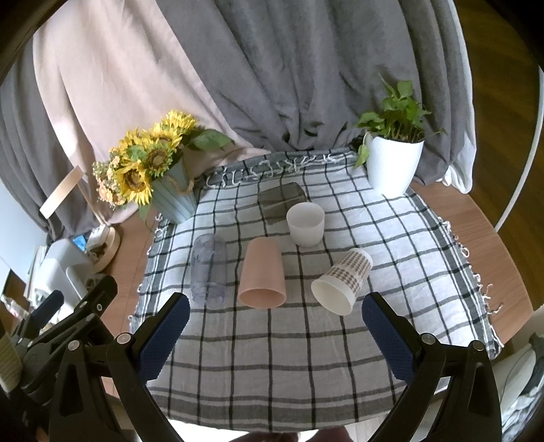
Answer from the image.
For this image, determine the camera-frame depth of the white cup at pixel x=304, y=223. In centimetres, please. 35.9 centimetres
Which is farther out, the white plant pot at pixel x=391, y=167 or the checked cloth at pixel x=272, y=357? The white plant pot
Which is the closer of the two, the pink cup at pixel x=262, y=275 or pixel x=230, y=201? The pink cup at pixel x=262, y=275
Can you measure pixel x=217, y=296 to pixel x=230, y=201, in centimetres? 26.9 centimetres
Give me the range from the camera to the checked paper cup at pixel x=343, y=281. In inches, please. 10.7 inches
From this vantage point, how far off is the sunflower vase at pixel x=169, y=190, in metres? 0.438 metres
